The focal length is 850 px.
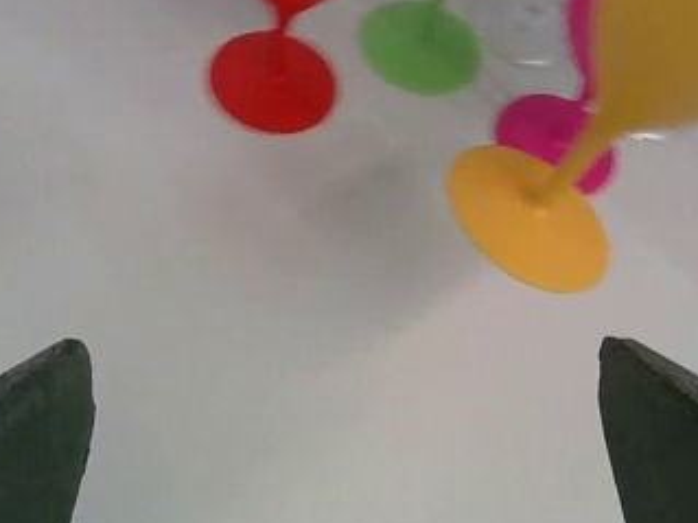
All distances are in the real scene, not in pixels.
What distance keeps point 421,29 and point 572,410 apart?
24.7cm

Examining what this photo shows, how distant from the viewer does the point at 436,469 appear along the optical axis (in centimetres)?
38.8

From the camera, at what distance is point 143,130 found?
454mm

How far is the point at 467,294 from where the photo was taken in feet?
1.43

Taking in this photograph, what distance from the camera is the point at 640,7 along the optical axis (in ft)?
0.83

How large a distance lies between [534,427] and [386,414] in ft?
0.24

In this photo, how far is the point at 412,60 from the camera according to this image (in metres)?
0.51

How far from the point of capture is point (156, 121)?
45.8 centimetres

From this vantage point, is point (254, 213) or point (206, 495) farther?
point (254, 213)

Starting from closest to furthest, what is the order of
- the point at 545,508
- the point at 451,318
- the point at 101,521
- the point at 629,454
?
the point at 629,454 → the point at 101,521 → the point at 545,508 → the point at 451,318

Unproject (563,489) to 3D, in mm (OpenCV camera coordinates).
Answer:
(100, 105, 394)

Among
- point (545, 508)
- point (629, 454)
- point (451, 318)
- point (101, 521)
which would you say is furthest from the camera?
point (451, 318)

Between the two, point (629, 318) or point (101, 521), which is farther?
point (629, 318)

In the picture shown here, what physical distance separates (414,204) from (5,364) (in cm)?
21.8

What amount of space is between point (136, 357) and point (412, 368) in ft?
0.42

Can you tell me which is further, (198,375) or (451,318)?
(451,318)

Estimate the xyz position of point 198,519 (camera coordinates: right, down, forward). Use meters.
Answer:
(-0.064, 0.109, 0.360)

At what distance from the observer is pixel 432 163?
0.48 m

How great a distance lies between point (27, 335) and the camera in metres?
0.39

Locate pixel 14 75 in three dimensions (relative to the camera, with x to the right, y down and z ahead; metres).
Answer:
(-0.180, -0.100, 0.456)

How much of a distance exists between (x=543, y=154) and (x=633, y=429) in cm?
37.4

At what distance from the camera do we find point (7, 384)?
0.12m

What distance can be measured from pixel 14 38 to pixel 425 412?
30.2cm
